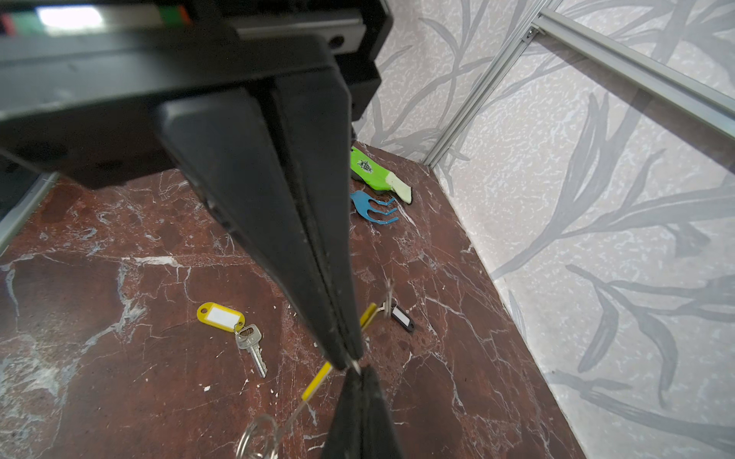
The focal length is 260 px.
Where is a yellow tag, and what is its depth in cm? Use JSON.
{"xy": [218, 316], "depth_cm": 27.9}
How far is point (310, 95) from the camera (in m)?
0.07
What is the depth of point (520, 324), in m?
0.54
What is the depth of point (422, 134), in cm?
77.6
